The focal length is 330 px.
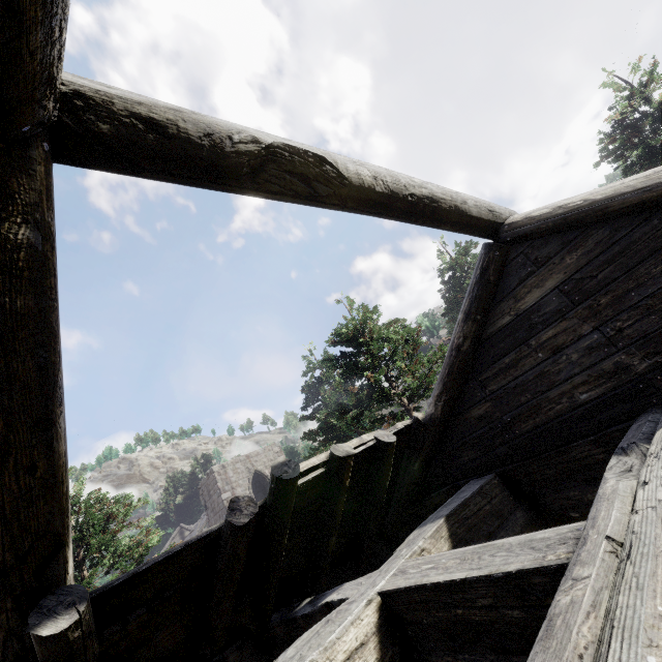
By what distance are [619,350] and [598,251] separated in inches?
41.7

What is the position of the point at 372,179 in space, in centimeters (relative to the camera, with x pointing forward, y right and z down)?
(283, 36, -129)

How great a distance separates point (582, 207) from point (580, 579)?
3.61 meters

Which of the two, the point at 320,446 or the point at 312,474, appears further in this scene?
the point at 320,446

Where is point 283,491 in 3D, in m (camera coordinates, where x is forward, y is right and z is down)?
(3.04, -0.43, 1.48)

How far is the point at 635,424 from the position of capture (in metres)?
2.96

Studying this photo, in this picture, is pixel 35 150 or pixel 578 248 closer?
pixel 35 150

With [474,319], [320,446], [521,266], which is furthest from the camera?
[320,446]

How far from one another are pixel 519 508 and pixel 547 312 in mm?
2345

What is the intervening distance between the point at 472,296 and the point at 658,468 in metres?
2.88

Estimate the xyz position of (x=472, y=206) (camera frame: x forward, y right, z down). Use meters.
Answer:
(3.74, 1.60, -1.41)

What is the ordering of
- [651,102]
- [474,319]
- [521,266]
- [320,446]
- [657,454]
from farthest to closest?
1. [320,446]
2. [651,102]
3. [474,319]
4. [521,266]
5. [657,454]

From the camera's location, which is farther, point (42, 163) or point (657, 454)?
point (657, 454)

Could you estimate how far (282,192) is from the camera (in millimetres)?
2471

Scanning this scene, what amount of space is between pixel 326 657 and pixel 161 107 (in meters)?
3.48

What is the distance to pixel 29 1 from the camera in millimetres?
913

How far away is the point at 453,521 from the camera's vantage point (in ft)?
11.0

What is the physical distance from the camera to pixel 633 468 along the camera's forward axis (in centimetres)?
225

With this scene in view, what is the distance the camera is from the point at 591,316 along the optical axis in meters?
3.60

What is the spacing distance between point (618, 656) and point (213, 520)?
1174 inches

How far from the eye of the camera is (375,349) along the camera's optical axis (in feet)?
37.8

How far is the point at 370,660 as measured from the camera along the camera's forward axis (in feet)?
7.32

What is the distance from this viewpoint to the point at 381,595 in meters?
2.49
